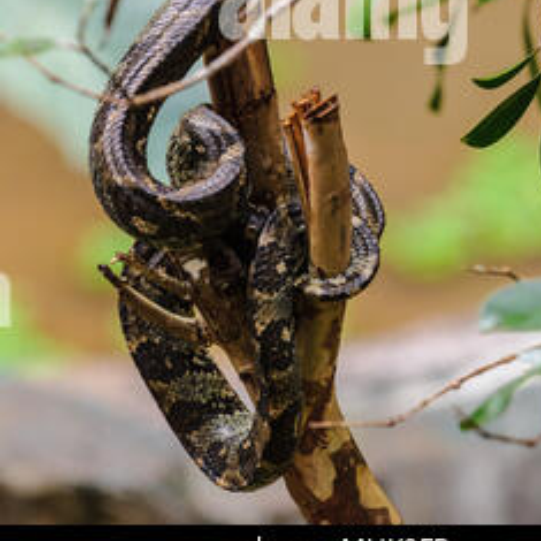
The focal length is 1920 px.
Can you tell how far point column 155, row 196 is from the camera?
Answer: approximately 1062 mm
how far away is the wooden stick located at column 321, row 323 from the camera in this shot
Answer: approximately 1121 mm
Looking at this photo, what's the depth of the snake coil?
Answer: approximately 1070 mm
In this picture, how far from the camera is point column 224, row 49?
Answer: approximately 1090 mm
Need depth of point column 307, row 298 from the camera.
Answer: approximately 1100 mm
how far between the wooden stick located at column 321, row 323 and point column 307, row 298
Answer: approximately 28 mm
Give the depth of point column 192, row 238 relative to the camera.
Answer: approximately 1076 mm
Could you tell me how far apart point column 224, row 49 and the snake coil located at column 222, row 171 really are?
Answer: approximately 71 mm
